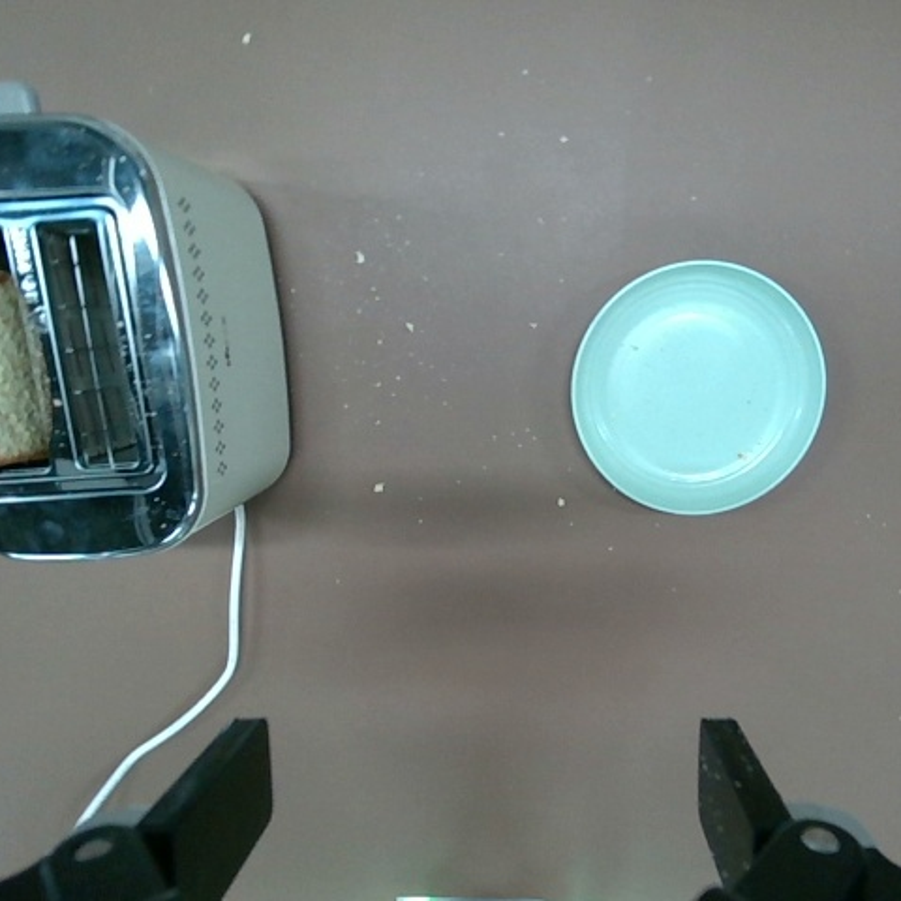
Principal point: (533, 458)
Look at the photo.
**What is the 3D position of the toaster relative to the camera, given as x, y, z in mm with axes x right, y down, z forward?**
[-194, -59, 434]

